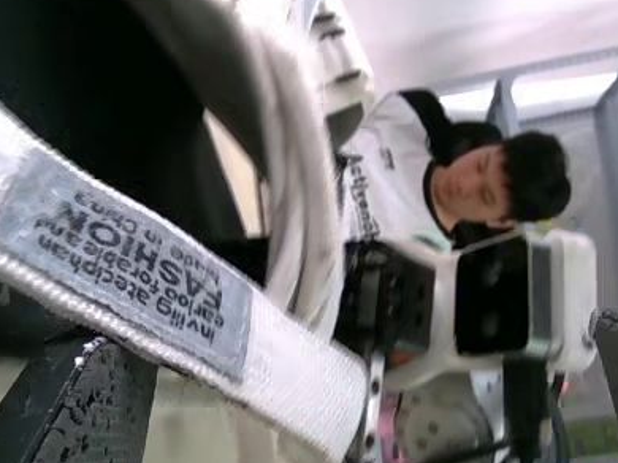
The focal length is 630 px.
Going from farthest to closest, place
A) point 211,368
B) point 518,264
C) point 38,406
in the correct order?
1. point 518,264
2. point 211,368
3. point 38,406

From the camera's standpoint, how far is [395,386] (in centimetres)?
24.9

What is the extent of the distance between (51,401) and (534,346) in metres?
0.17

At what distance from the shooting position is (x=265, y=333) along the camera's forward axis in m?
0.10

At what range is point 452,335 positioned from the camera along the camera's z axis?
0.757 feet

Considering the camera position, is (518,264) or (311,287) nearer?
(311,287)

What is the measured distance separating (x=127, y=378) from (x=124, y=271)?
14 millimetres

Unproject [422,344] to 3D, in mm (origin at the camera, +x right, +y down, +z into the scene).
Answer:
(43, 43, 232)

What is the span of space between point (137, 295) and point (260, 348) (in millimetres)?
23

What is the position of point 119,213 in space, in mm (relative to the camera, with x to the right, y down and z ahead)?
(-25, -2, 85)

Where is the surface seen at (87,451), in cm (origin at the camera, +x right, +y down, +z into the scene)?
(-2.5, 2.5, 7.0)

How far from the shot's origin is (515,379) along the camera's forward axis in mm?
226

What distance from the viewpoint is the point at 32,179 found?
7.8 centimetres

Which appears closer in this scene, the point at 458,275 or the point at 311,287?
the point at 311,287

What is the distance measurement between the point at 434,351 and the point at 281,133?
14.3 centimetres

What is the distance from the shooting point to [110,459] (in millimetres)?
75

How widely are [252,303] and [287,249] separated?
22 mm

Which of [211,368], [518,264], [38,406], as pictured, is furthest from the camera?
[518,264]

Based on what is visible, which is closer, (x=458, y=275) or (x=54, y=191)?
(x=54, y=191)

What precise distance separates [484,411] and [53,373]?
0.813 ft

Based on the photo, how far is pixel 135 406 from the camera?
8.2cm

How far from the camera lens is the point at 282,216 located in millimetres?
120

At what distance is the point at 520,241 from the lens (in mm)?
213
